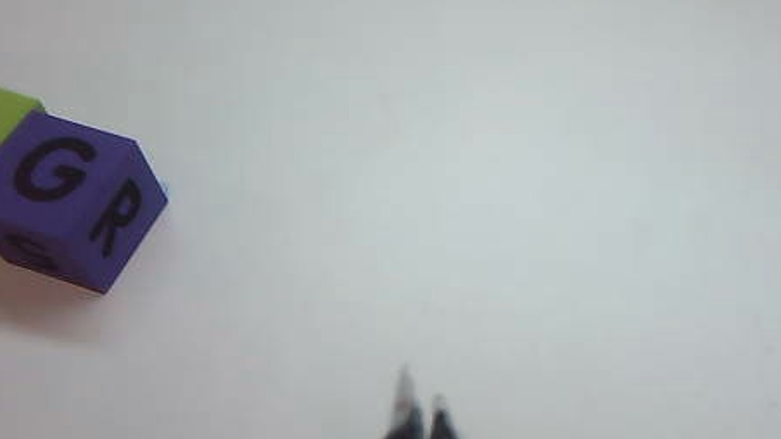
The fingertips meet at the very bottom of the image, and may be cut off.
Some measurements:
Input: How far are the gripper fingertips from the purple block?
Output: 10.7 in
